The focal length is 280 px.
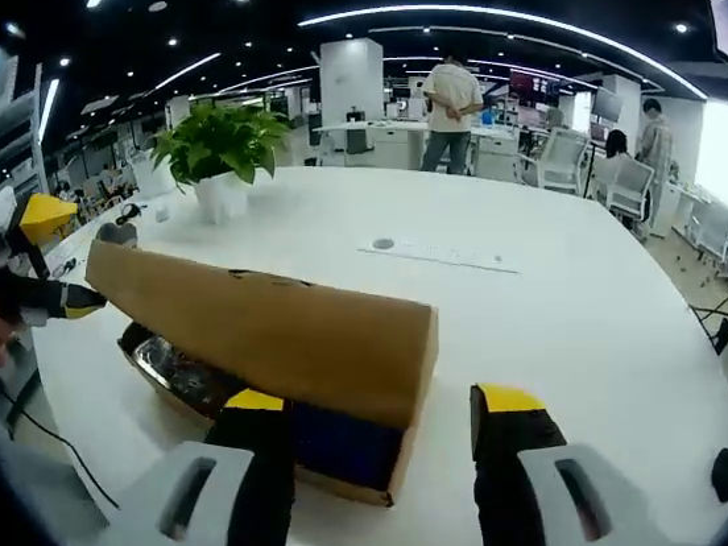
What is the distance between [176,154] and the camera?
21.15 inches

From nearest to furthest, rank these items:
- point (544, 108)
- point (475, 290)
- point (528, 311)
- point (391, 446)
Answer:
point (391, 446) → point (528, 311) → point (475, 290) → point (544, 108)

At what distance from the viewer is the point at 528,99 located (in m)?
2.285

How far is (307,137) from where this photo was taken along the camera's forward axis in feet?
16.885

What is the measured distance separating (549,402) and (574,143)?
7.830 ft

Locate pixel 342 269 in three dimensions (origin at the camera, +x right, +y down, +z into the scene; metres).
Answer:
(-0.035, -0.005, 0.447)

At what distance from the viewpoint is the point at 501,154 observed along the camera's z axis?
2510mm

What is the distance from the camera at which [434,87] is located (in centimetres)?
196.9

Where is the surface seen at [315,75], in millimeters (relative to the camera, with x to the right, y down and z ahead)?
(-1122, -4351, 4963)

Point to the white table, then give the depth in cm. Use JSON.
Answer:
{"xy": [567, 335], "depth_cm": 28.8}

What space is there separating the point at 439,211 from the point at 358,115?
5.044 meters

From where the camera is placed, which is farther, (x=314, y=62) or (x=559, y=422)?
(x=314, y=62)

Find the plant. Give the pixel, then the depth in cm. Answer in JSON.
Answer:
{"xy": [220, 144], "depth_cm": 53.8}

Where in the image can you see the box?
(329,449)

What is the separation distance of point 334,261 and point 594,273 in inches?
19.24

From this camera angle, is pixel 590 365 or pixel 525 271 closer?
pixel 590 365

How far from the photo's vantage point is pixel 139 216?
0.809 m

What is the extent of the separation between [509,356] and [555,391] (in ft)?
0.235

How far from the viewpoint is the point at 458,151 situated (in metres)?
2.310

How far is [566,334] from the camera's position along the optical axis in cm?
29.1
